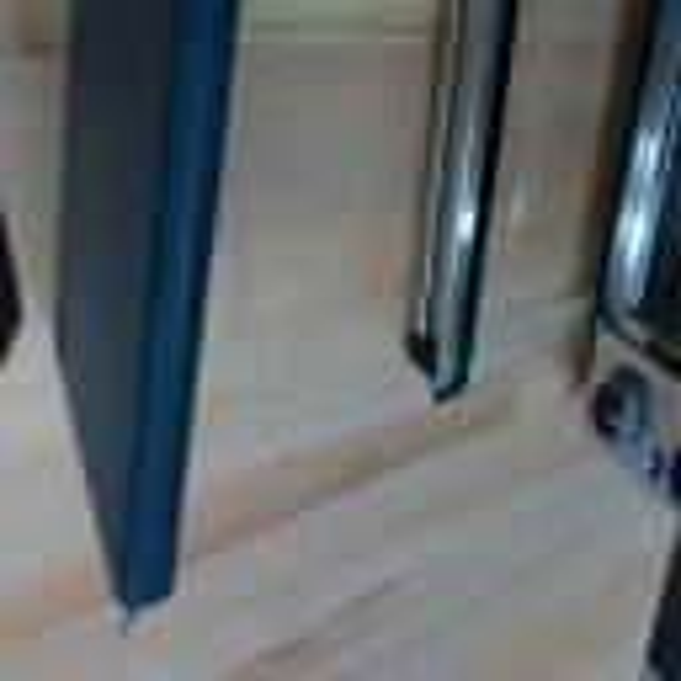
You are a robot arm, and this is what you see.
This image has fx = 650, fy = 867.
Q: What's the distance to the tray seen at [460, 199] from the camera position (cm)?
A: 40.0 centimetres
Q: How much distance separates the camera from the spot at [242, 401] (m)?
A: 0.400 metres
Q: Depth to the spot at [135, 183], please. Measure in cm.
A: 20.8 centimetres
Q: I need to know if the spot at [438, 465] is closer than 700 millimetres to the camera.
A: yes
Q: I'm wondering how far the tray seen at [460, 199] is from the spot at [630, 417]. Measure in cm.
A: 21.0 centimetres
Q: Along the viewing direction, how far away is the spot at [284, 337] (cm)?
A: 40.3 centimetres
